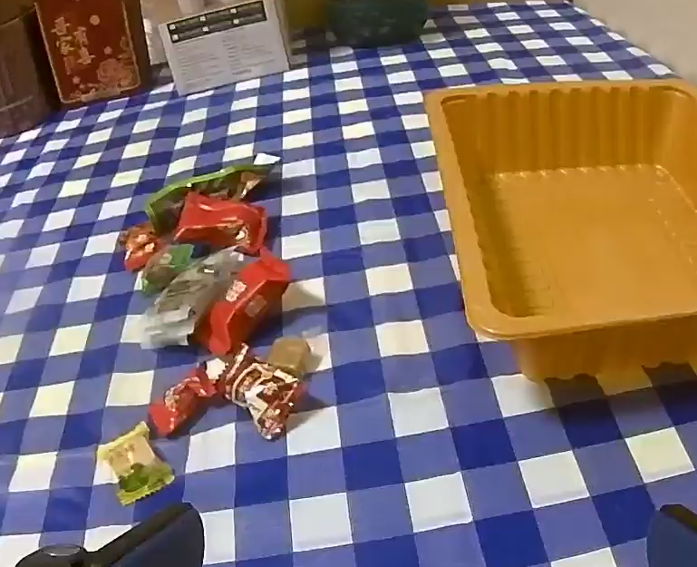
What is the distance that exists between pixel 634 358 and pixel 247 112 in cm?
47.6

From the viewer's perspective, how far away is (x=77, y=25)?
2.312 feet

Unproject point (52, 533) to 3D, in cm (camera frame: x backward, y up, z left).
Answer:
(-30.9, -12.4, 15.6)

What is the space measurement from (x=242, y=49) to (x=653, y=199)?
0.474 m

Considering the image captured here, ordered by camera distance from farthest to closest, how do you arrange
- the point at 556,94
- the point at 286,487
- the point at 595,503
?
the point at 556,94
the point at 286,487
the point at 595,503

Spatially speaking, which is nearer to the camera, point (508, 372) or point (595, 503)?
point (595, 503)

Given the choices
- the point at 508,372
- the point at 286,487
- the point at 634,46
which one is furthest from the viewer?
the point at 634,46

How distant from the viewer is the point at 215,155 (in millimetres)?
608

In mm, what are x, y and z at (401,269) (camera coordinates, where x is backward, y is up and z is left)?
(-431, 9, -34)

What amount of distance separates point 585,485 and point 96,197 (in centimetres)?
48.1

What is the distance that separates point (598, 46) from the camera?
2.316ft

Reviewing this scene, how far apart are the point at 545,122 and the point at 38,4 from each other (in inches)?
22.88

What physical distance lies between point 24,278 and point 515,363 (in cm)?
38.2

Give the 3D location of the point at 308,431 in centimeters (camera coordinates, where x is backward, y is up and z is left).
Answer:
(-33.9, -7.5, 2.1)

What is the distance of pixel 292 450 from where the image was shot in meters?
0.331

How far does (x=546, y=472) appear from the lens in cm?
29.5

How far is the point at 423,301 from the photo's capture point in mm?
404

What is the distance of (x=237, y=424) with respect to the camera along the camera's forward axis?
35.0 cm

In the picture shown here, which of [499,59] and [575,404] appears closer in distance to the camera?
[575,404]

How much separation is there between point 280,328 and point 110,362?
0.367 feet

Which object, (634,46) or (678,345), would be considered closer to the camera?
(678,345)

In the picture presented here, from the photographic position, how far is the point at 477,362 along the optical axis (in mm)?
358

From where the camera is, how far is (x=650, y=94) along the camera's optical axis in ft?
1.544
